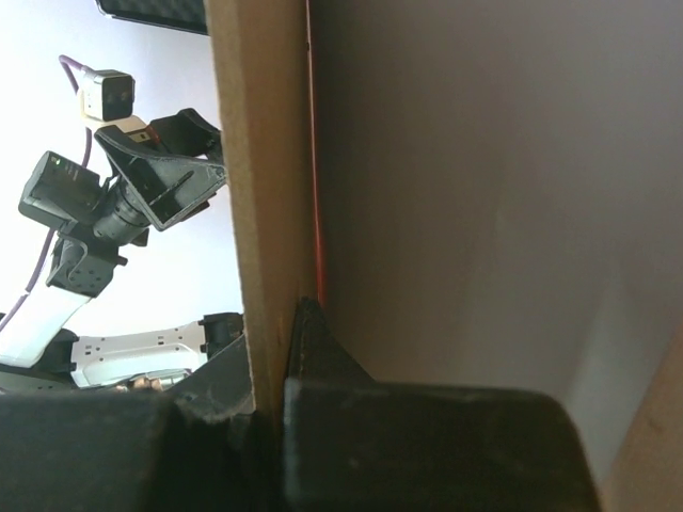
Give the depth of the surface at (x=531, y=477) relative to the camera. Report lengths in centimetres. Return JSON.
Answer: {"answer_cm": 3.1}
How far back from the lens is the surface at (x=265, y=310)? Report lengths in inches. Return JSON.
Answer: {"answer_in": 3.2}
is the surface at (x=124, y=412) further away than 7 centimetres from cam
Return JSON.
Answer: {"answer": false}
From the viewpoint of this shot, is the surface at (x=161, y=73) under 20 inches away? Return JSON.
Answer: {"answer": false}
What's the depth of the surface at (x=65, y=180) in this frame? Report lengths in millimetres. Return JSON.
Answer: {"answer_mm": 423}
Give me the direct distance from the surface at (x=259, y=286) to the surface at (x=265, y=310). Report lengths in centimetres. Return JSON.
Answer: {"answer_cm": 0.5}
